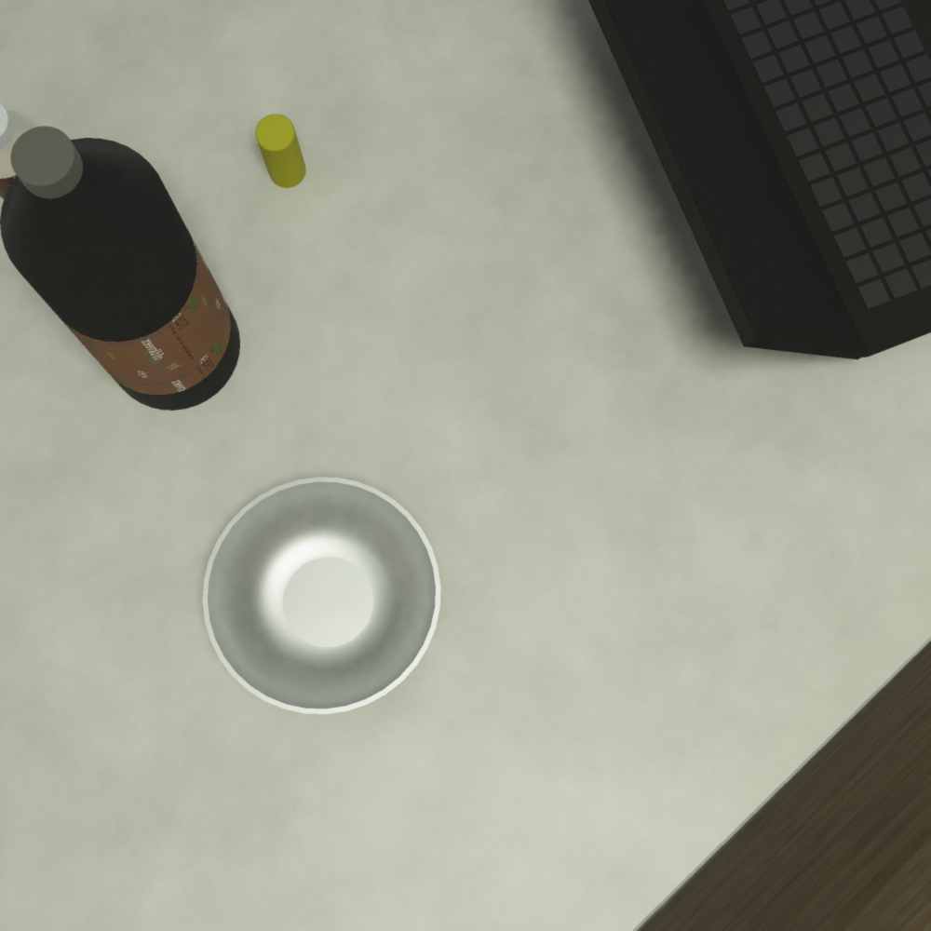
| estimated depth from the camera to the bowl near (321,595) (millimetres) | 1007 |
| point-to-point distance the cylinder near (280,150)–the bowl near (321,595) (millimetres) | 284 |
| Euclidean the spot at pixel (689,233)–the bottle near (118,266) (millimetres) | 416 |
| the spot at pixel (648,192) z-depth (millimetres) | 1064 |
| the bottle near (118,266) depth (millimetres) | 803 |
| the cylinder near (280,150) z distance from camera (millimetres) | 1010 |
